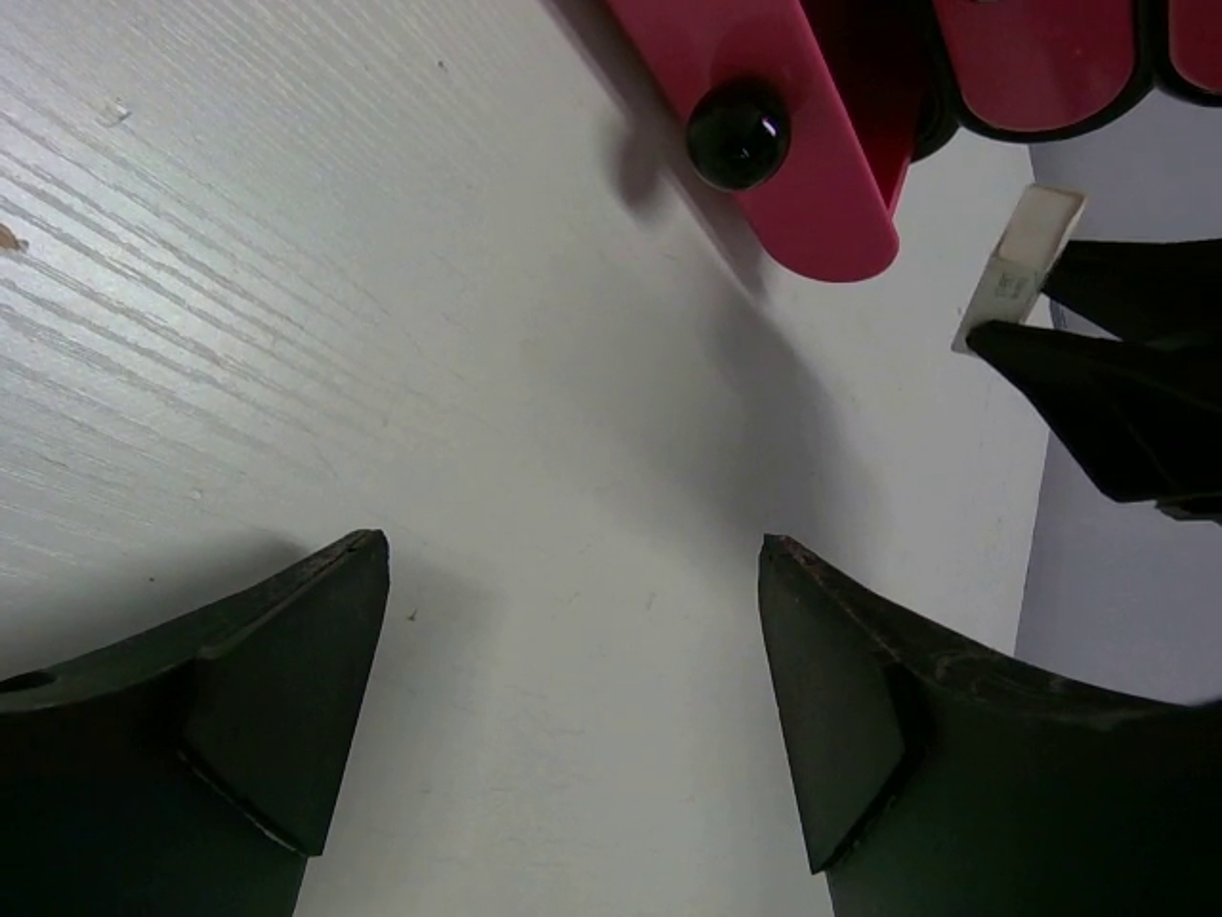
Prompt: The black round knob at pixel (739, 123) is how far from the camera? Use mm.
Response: The depth is 208 mm.

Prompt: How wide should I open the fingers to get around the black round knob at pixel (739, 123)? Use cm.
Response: Just about 2.9 cm.

